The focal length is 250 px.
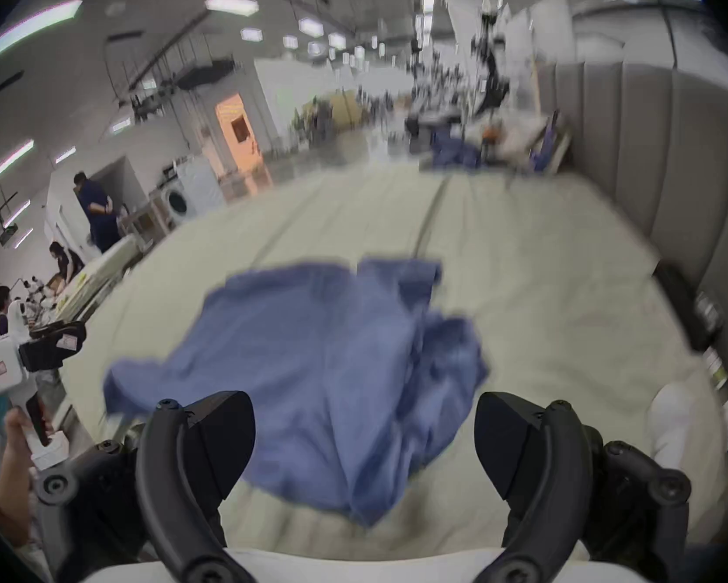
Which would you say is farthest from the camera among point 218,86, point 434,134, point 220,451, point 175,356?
point 218,86

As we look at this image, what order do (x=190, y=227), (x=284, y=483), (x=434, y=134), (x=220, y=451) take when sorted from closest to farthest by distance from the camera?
1. (x=220, y=451)
2. (x=284, y=483)
3. (x=434, y=134)
4. (x=190, y=227)

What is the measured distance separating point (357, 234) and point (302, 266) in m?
0.138

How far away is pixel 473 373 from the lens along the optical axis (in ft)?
0.741

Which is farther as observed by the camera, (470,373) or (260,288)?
(260,288)

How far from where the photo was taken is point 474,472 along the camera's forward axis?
0.564 ft

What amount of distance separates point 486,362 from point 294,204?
2.459 ft

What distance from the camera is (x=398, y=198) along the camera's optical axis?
600 millimetres

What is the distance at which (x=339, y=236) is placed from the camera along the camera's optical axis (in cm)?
52.7

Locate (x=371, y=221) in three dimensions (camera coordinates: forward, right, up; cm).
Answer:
(53.8, 1.8, 15.5)

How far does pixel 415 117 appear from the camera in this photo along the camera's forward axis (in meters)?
3.198

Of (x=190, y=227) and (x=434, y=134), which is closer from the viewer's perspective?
(x=434, y=134)

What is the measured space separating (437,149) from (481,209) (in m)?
0.472

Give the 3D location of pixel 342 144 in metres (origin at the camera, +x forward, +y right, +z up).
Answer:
(4.701, -0.457, 3.134)

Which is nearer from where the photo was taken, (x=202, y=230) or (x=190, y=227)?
(x=202, y=230)

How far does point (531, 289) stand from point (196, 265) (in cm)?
84.0

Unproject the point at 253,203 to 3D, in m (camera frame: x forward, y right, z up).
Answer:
(0.967, -0.480, 0.378)

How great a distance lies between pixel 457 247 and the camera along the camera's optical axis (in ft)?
1.303

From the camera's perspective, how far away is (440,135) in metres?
0.765

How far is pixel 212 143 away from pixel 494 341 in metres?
8.565

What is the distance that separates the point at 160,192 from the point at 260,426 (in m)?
3.593

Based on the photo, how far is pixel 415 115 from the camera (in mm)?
3224

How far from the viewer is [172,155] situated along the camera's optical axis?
515.2 centimetres
